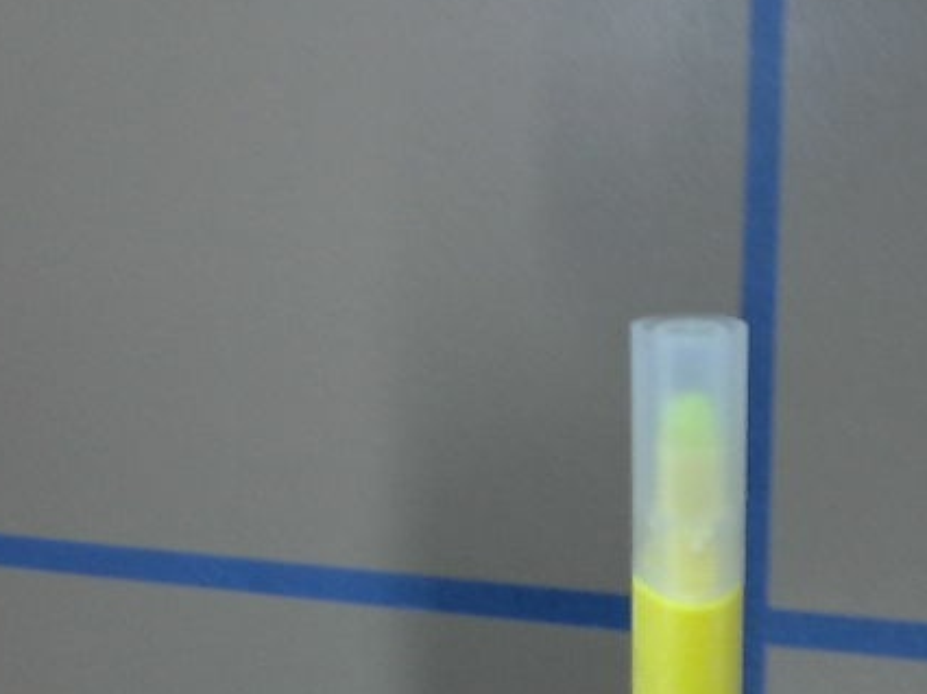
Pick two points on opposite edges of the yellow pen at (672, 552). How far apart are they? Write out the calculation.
Real size ≈ 1.5 cm
Opposite edges: (633, 552), (742, 552)
Size in pixels = 742 - 633 = 109 px
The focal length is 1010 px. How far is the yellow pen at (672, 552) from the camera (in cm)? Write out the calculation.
Distance from the camera = focal length · real size / size in pixels = 1010 · 1.5 / 109 = 13.9 cm
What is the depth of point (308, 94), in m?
0.313
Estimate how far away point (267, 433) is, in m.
0.307
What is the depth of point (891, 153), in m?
0.284
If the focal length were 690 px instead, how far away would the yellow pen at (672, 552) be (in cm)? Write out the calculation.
Distance from the camera = focal length · real size / size in pixels = 690 · 1.5 / 109 = 9.5 cm
